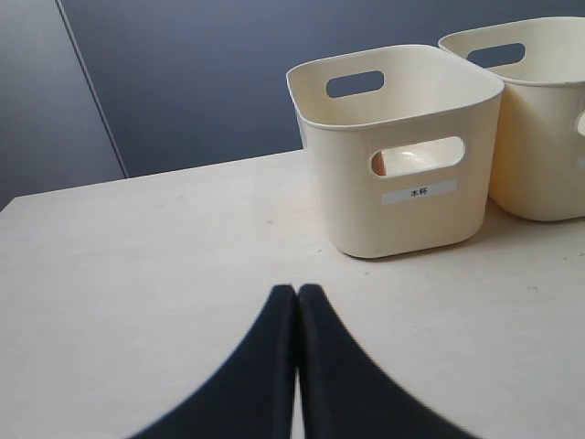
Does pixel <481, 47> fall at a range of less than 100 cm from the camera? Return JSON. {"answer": true}
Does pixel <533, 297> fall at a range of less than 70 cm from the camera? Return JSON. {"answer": true}
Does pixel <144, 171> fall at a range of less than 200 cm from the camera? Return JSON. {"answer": true}
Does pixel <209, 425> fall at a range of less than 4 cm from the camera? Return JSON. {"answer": false}
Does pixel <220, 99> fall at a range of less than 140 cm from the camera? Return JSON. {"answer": true}
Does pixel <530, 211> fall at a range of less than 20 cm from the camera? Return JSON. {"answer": false}
